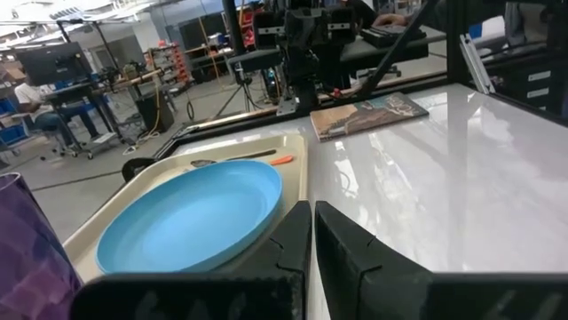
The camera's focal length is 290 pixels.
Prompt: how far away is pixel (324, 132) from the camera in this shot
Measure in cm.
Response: 61.3

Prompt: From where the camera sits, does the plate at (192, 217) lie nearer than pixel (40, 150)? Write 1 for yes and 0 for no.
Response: 1

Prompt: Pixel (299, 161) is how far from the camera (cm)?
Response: 51.9

